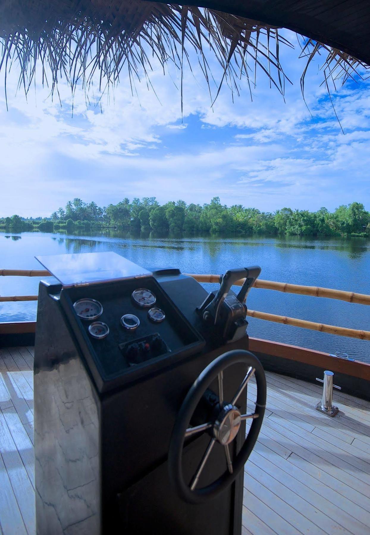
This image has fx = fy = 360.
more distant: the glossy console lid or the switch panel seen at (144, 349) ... the glossy console lid
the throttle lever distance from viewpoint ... 97 centimeters
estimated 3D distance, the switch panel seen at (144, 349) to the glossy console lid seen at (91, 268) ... 33 centimeters
